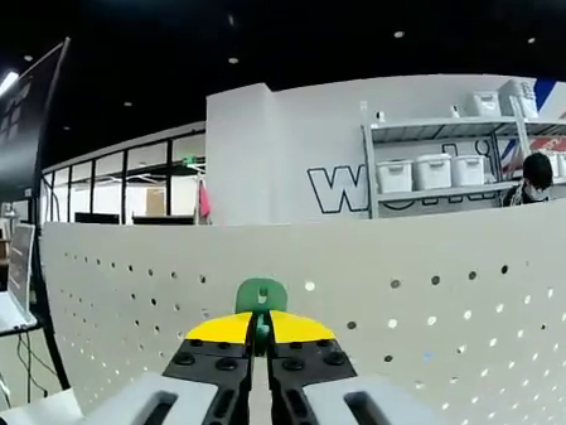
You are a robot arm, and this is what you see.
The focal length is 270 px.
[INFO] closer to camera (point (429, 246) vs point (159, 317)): point (429, 246)
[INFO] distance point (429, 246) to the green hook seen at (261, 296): 9.9 cm
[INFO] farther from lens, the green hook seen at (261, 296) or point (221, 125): point (221, 125)
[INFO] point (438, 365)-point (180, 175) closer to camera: point (438, 365)
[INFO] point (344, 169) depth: 256.1 cm
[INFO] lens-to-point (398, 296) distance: 14.4 cm
